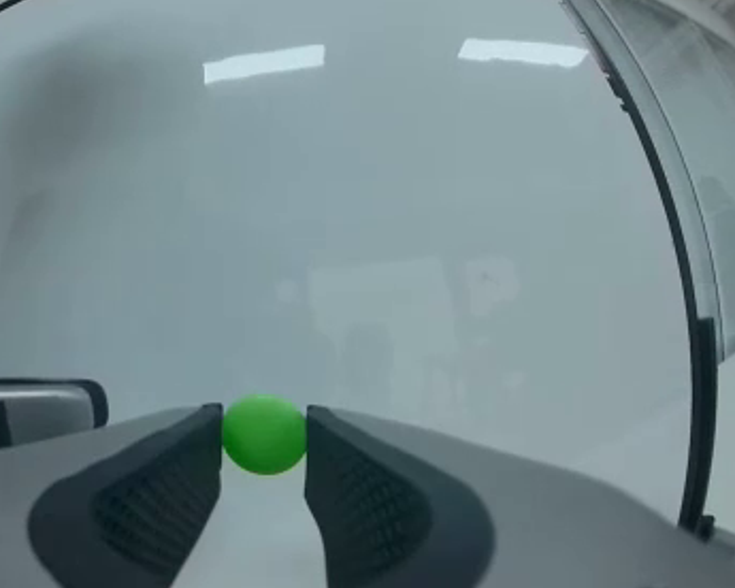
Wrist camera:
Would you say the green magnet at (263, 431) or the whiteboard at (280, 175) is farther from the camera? whiteboard
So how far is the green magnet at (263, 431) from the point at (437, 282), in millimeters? 183
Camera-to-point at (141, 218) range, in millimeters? 207
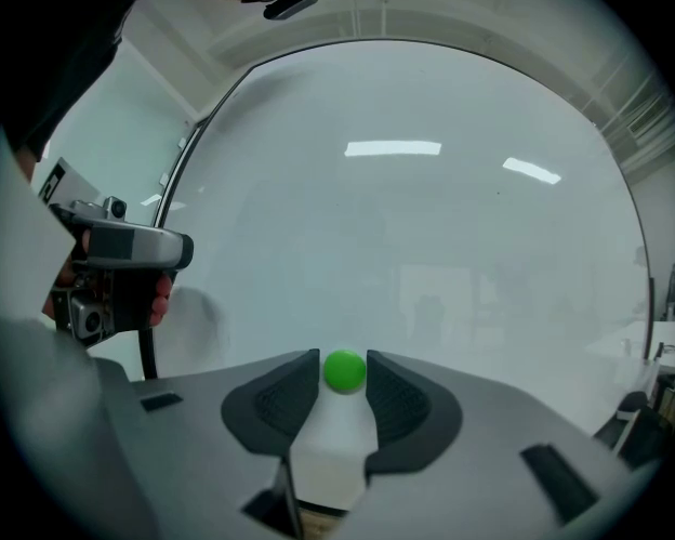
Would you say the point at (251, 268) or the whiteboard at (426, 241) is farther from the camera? point at (251, 268)
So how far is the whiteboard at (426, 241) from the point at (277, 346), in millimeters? 161
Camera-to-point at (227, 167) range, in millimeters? 187
